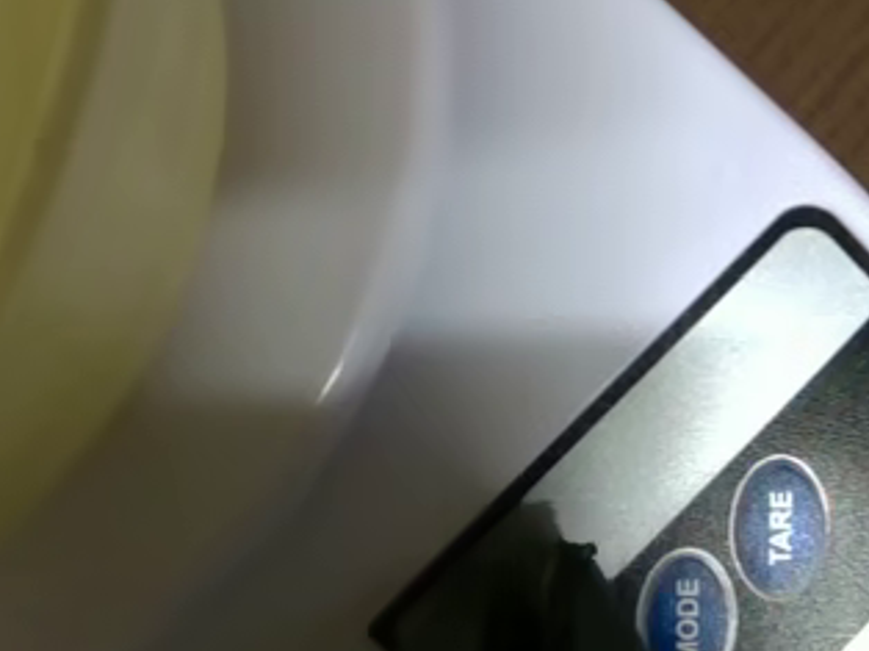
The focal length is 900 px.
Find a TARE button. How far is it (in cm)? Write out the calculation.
Position in the image: (776, 513)
Endpoints: (780, 455), (780, 596)
Size in the image = 596 − 455 = 141 px
Physical size ≈ 1.5 cm
Depth = focal length × physical size / size in the image = 900 × 1.5 / 141 = 9.6 cm
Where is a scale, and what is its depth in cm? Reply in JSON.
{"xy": [585, 308], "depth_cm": 9.9}
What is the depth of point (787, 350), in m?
0.099
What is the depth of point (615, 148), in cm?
10.1
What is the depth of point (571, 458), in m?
0.097
